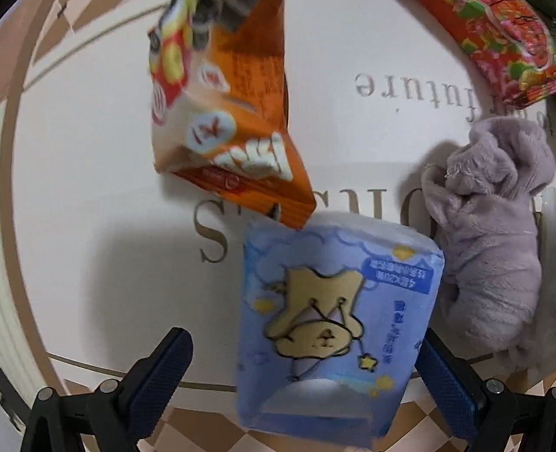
the spot at pixel [351, 231] depth estimate: 0.076 m
the crumpled lilac plush cloth at pixel [490, 243] depth value: 0.071 m
distance camera to the lettered mat at pixel [104, 174]: 0.090 m
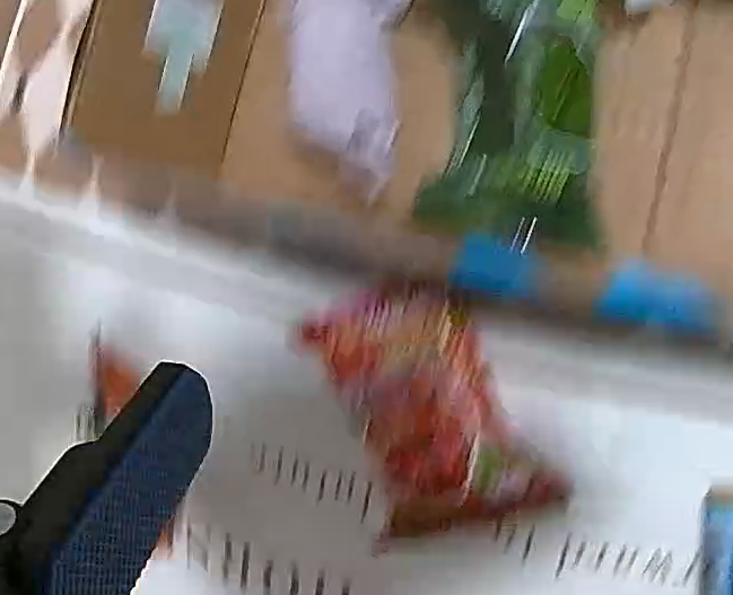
the spot at pixel [672, 533] depth estimate: 0.256 m
the spot at pixel [220, 477] depth value: 0.329 m
distance camera to the spot at pixel [611, 251]: 0.257 m
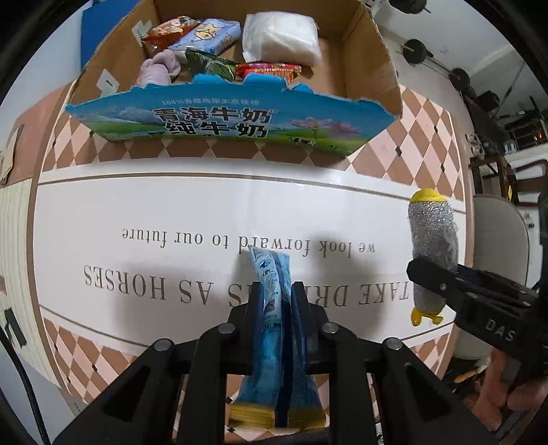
the cardboard box at pixel [363, 65] depth estimate: 0.175 m
the spot at pixel [194, 228] depth value: 0.217 m
distance camera to the spot at pixel [220, 117]: 0.172 m
